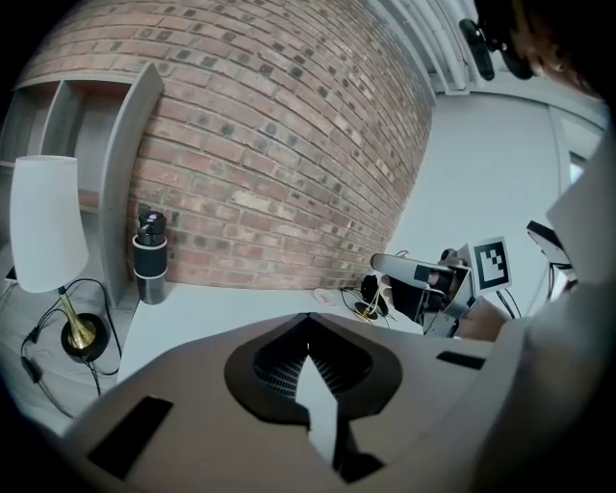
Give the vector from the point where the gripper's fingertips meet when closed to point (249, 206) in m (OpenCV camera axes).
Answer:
(-0.189, -0.174, 0.336)

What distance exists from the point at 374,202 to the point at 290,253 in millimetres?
549

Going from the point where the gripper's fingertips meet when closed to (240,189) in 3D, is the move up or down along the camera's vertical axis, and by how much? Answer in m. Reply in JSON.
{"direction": "up", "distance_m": 0.221}

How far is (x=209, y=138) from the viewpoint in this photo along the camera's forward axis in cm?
30.4

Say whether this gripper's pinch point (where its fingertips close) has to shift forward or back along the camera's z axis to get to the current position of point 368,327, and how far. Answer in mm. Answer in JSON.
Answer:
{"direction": "back", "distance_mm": 31}

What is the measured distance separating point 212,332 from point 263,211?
1.317 ft

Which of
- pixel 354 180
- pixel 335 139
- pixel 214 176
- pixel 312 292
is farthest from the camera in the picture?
pixel 312 292

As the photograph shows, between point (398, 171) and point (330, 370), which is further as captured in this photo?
point (398, 171)

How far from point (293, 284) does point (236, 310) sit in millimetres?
304

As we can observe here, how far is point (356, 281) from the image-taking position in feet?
3.296

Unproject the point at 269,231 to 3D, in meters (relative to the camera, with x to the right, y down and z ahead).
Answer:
(-0.130, -0.045, 0.517)

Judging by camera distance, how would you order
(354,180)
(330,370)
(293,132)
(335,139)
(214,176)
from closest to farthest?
(330,370), (214,176), (293,132), (335,139), (354,180)

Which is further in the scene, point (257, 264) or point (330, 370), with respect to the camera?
point (257, 264)

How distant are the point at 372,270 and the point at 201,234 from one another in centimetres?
111.5

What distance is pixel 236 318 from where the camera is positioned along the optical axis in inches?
16.08

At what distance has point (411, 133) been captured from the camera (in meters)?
0.696

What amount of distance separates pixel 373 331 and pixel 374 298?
0.787 meters

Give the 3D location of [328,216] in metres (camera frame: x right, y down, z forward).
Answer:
(0.100, -0.122, 0.626)

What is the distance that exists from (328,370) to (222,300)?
49.0 cm

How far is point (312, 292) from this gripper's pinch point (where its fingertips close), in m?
0.679

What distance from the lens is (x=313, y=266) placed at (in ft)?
2.318

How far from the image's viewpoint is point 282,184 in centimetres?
46.9

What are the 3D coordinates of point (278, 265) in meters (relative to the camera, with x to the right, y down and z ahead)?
(-0.114, 0.090, 0.599)

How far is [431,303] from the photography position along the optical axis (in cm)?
16.2

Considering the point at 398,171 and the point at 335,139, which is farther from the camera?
the point at 398,171

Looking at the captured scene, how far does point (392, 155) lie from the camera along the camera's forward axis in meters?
0.679

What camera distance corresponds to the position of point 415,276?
0.149 meters
